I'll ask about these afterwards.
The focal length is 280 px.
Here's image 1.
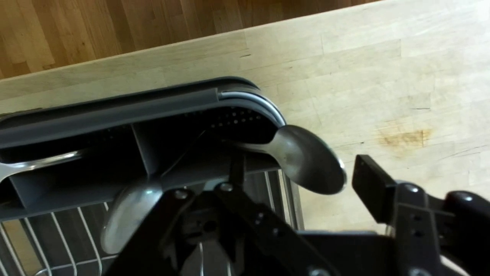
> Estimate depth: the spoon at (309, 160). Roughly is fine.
approximately 156 mm
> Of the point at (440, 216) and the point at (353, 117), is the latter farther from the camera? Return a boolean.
true
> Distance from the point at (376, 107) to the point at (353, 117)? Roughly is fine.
approximately 32 mm
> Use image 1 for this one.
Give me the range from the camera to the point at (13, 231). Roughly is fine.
approximately 320 mm
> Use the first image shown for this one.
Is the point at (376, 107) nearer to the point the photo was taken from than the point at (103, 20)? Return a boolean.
true
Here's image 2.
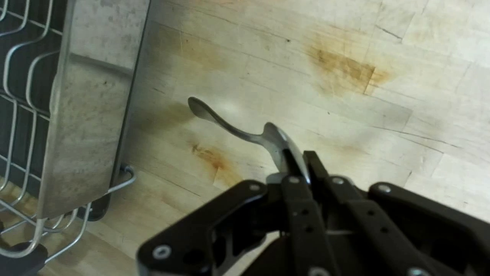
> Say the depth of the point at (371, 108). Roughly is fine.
approximately 241 mm
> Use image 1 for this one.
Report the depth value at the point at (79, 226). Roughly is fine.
approximately 321 mm
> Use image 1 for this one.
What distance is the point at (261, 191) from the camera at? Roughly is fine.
approximately 321 mm
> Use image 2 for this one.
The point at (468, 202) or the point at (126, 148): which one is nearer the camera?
the point at (468, 202)
